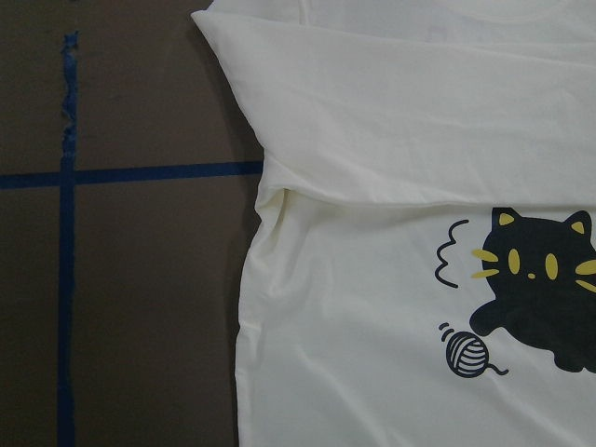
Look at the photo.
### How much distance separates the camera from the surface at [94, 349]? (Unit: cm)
27.5 centimetres.

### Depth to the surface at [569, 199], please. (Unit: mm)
338 millimetres.

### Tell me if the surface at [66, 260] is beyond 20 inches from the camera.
No.

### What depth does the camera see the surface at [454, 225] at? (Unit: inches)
12.6 inches.

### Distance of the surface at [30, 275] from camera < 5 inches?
No.

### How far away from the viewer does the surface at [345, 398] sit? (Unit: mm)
283 millimetres.

